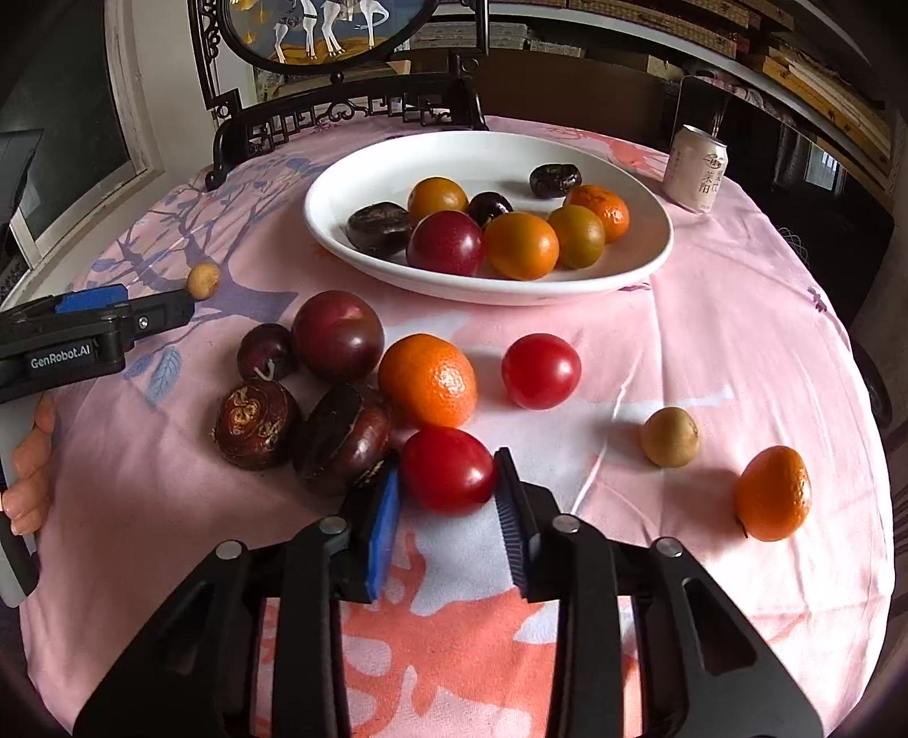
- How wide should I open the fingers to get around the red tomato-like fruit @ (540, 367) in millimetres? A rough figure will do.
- Something like 31 millimeters.
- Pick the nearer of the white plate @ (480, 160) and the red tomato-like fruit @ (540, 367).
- Looks like the red tomato-like fruit.
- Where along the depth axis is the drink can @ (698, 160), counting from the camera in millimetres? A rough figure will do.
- Maybe 235 millimeters.
